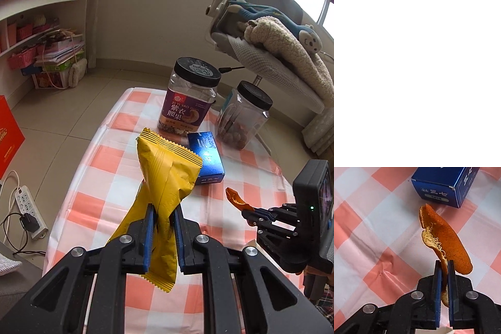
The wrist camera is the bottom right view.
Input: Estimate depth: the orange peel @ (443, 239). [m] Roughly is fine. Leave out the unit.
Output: 0.13
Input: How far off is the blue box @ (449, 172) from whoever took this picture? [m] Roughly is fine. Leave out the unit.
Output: 0.15
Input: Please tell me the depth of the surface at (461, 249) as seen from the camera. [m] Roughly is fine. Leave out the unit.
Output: 0.13
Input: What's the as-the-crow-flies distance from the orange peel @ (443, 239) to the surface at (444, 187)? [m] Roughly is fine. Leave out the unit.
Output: 0.06
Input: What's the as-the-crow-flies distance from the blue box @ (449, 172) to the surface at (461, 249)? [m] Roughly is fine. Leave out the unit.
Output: 0.09
